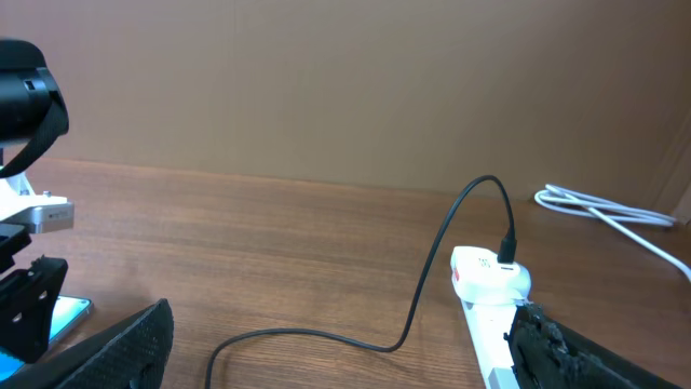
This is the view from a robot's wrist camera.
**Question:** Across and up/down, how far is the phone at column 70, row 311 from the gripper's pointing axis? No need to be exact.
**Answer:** Go 10 inches left and 6 inches down.

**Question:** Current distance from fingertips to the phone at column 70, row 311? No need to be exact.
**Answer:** It measures 13 inches.

